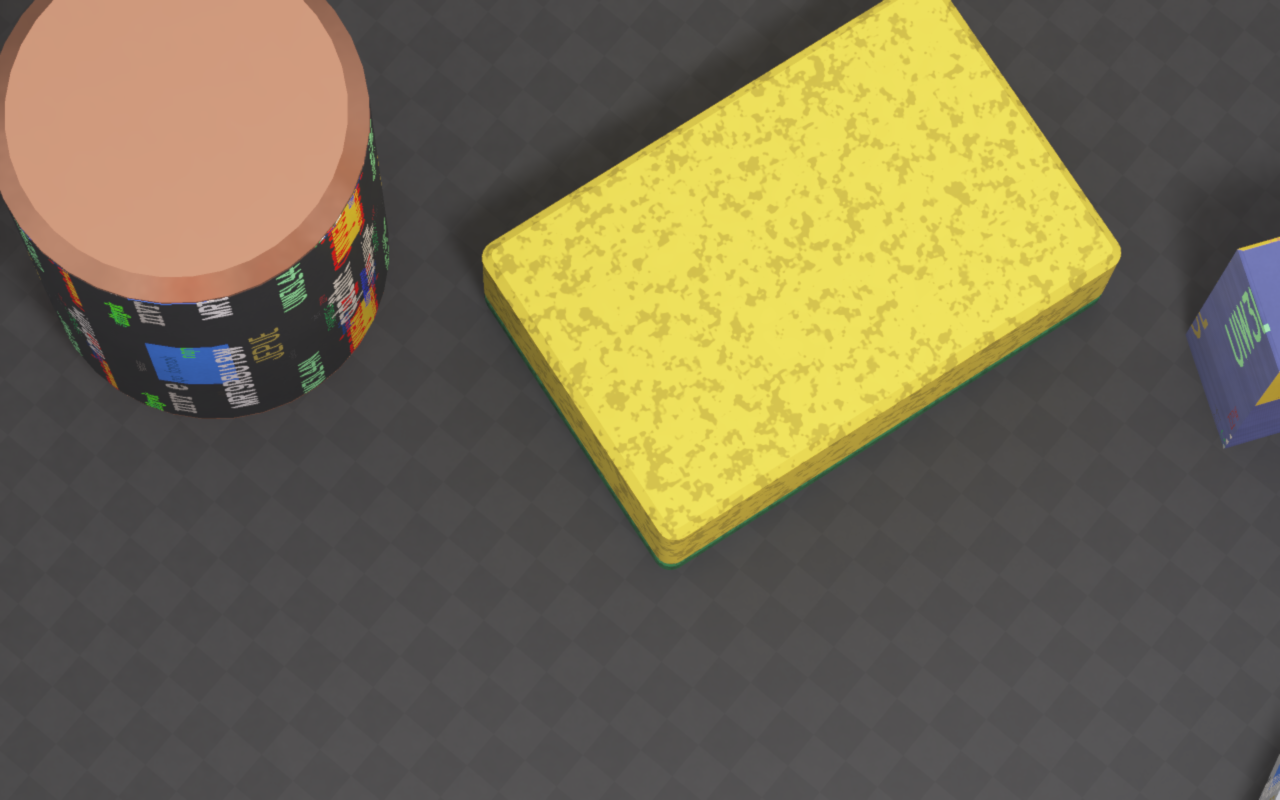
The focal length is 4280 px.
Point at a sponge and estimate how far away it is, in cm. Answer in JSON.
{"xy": [797, 273], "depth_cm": 89.5}
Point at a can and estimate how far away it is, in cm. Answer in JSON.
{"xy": [197, 193], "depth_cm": 82.0}
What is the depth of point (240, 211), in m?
0.819
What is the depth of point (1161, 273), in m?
0.934
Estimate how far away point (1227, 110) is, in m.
0.943
